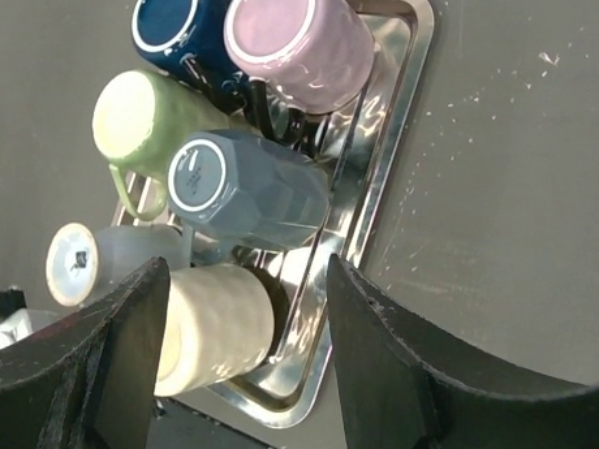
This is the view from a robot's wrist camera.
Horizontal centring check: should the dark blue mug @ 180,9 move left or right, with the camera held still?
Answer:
right
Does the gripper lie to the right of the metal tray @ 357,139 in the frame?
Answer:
nope
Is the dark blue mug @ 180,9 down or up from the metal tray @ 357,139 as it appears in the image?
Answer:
up
